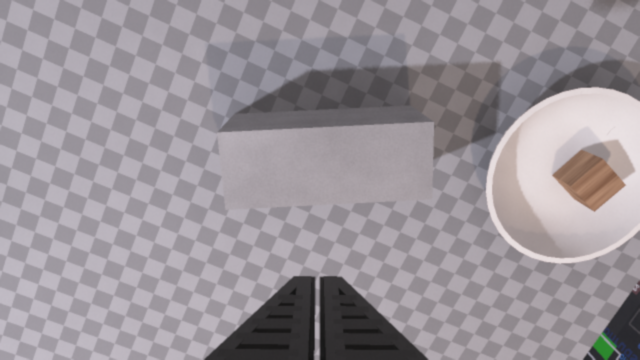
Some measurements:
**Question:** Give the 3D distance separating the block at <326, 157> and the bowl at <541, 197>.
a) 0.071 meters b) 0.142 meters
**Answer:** b

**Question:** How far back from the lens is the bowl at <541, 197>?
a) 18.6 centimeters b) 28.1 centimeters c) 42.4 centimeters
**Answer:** b

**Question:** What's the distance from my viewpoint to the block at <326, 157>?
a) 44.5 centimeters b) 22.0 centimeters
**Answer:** b

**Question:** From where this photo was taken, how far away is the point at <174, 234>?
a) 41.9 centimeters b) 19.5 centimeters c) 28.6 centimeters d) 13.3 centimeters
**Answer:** c

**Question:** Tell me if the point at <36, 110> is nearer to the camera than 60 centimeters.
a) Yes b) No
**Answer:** a

